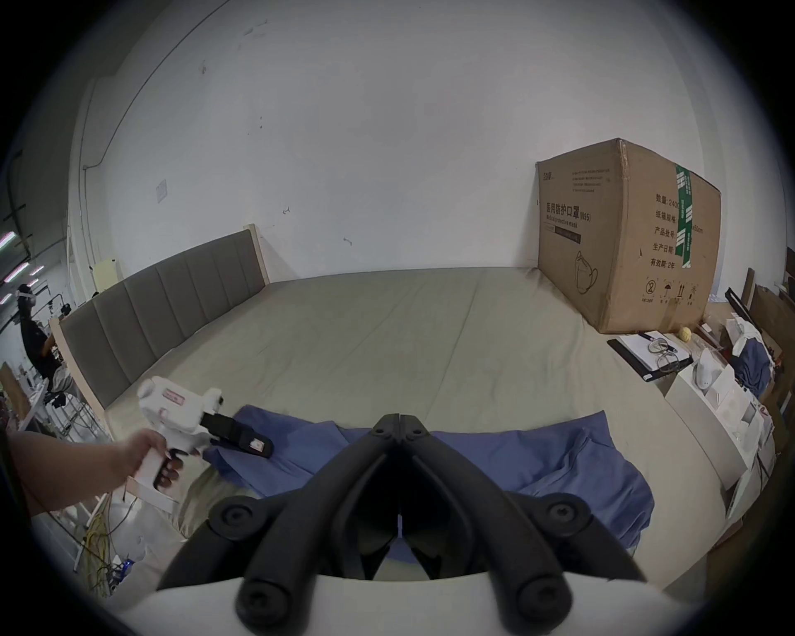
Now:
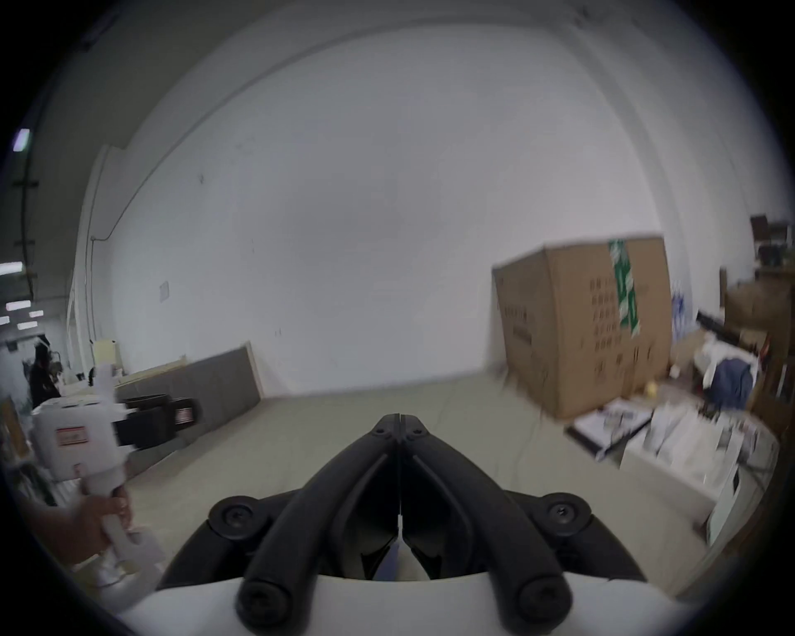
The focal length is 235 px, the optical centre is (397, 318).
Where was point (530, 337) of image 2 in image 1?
[578, 236]
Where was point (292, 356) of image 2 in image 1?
[301, 236]
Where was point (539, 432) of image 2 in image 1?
[583, 338]
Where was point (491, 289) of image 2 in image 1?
[533, 183]
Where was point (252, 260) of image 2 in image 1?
[259, 136]
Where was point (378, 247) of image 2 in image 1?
[410, 118]
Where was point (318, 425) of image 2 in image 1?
[328, 306]
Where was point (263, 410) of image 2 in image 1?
[268, 296]
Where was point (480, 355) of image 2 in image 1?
[512, 250]
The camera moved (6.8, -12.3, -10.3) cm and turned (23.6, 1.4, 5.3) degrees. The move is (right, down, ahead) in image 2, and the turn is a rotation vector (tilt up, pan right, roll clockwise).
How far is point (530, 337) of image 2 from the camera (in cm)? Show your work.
Same point in image 1: (578, 236)
Lens distortion: too large to triangulate
Estimated depth ≈ 74.5 cm
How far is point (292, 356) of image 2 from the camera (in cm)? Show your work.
Same point in image 1: (301, 236)
Lens distortion: too large to triangulate
Estimated depth ≈ 132.1 cm
